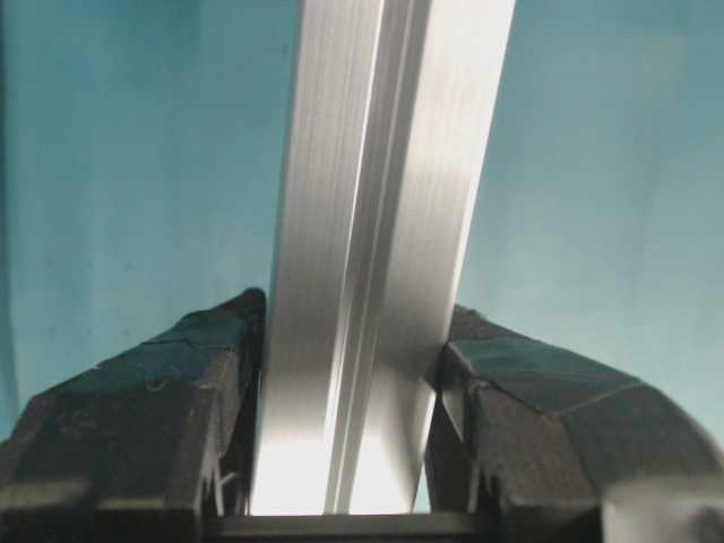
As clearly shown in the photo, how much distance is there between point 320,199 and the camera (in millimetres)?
111

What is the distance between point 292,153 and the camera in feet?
0.36

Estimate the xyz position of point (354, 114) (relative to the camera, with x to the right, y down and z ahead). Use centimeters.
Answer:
(0.1, -2.3, 10.9)

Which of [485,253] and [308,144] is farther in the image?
[485,253]

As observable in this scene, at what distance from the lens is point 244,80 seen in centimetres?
34.7

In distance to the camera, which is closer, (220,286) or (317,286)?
(317,286)

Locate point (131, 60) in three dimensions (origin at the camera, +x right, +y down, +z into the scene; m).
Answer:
(-0.104, -0.099, 0.343)

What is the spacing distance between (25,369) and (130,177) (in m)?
0.12

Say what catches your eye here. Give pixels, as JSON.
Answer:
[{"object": "rail", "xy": [373, 226]}]

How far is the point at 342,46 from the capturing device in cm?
10.6

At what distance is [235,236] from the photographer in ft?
1.20

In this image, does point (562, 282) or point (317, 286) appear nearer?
point (317, 286)

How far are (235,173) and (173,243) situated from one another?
0.159 ft

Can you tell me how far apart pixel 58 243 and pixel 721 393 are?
0.36 meters

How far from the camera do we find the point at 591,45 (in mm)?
344

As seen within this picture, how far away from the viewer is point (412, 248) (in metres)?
0.11

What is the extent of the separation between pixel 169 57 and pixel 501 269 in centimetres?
19.7

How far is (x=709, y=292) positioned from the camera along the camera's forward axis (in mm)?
373
